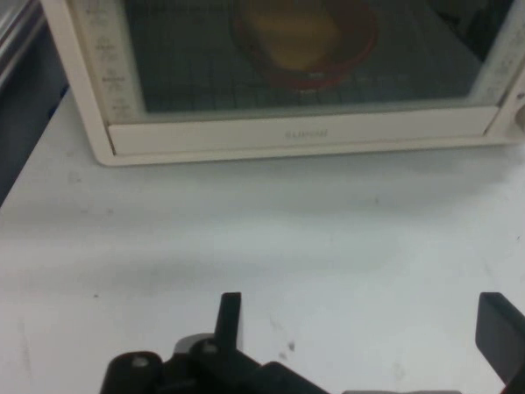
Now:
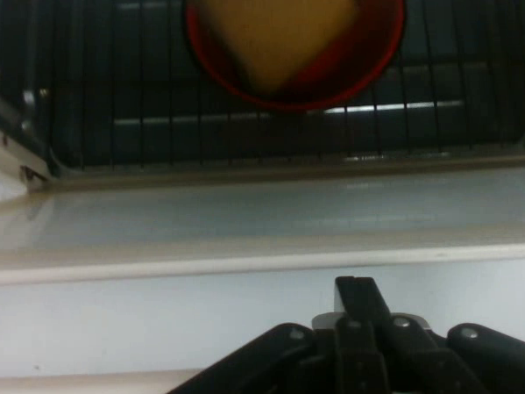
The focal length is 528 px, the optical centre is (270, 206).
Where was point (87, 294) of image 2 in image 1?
[141, 236]
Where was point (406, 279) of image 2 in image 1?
[399, 220]
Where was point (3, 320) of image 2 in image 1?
[66, 256]
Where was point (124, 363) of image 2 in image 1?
[173, 285]
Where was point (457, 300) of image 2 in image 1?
[441, 233]
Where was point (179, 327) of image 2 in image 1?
[219, 257]
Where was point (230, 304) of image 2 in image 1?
[261, 240]
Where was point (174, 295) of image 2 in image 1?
[214, 235]
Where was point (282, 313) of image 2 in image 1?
[304, 245]
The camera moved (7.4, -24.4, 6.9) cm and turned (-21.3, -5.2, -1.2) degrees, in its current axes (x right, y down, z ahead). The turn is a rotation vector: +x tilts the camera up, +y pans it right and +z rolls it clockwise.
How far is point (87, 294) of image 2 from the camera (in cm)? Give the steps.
Same point in image 1: (141, 236)
Lens distortion: small
Without the rotation = (141, 236) rotated by (21.3, 5.2, 1.2) degrees = (188, 33)
Parallax in y = 33 − 294 = -261 px
Pixels from centre = 33 − 206 = -173 px
Depth = (focal length × move down − pixels from centre × move ahead) / parallax = (528 × (-24.4) − (-173) × 6.9) / (-261) = (-12883.2 − (-1193.7)) / (-261) = -11689.5 / (-261) = 44.8 cm
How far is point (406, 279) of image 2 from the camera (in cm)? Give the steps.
Same point in image 1: (399, 220)
Lens distortion: small
Without the rotation = (399, 220) rotated by (21.3, 5.2, 1.2) degrees = (463, 17)
Parallax in y = 17 − 279 = -262 px
Pixels from centre = 17 − 206 = -189 px
Depth = (focal length × move down − pixels from centre × move ahead) / parallax = (528 × (-24.4) − (-189) × 6.9) / (-262) = (-12883.2 − (-1304.1)) / (-262) = -11579.1 / (-262) = 44.2 cm
